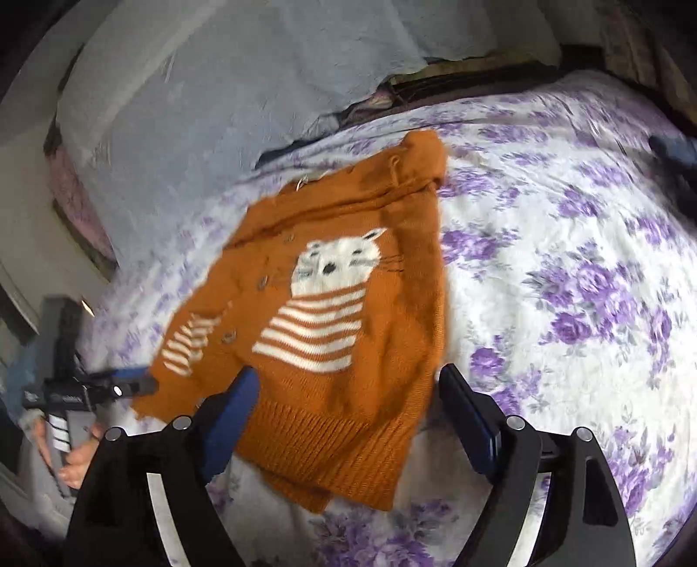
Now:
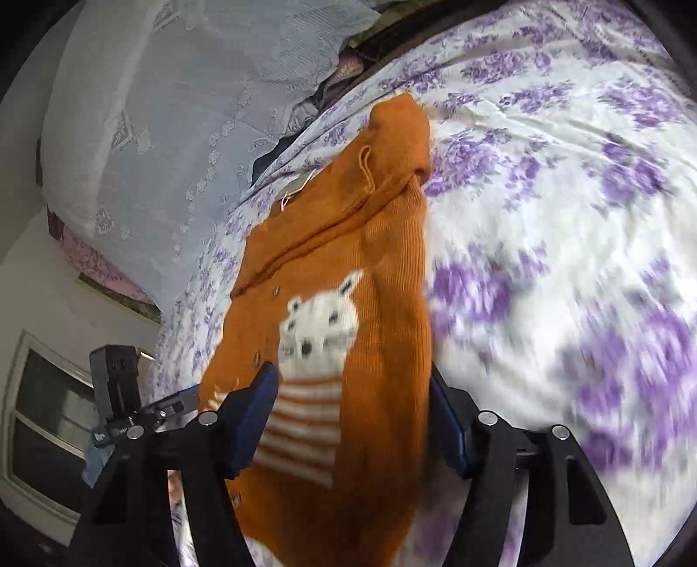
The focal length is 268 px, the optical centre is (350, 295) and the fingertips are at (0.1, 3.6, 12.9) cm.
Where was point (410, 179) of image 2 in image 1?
[428, 183]
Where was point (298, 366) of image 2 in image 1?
[317, 283]
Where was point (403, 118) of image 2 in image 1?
[430, 146]
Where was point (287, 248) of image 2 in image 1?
[304, 212]
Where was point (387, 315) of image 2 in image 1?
[407, 252]
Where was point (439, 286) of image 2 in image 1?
[446, 238]
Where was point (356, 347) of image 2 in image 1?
[379, 269]
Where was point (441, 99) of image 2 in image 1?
[459, 144]
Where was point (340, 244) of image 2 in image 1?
[360, 216]
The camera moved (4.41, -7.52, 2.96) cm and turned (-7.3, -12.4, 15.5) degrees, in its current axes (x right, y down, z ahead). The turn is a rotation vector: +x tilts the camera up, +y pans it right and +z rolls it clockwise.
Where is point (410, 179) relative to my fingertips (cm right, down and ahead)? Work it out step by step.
Match in image 1: (428, 183)
Lens distortion: too large to triangulate
Depth by eye ≈ 16.1 cm
Right of the camera ≈ 3.9 cm
Down from the camera ≈ -7.7 cm
From the fingertips = (right, down, depth) − fingertips = (3.9, -7.7, 16.1) − (0.1, 3.6, 12.9) = (3.8, -11.3, 3.2) cm
Between the fingers? no
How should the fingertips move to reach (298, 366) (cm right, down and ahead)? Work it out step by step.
Match in image 1: (317, 283)
Lens distortion: small
Corrected for the turn = (317, 283) rotated by (7.3, 12.4, -15.5) degrees = (368, 250)
Shift in y = 250 − 366 = -116 px
Pixels from centre = 250 − 295 = -45 px
Depth = (focal length × move down − pixels from centre × move ahead) / shift = (268 × (-7.52) − (-45) × 2.96) / (-116) = (-2015.36 − (-133.2)) / (-116) = -1882.16 / (-116) = 16.2 cm
Right of the camera ≈ -3.3 cm
Down from the camera ≈ 4.5 cm
From the fingertips = (right, down, depth) − fingertips = (-3.3, 4.5, 16.2) − (0.1, 3.6, 12.9) = (-3.4, 0.9, 3.3) cm
Between the fingers? no
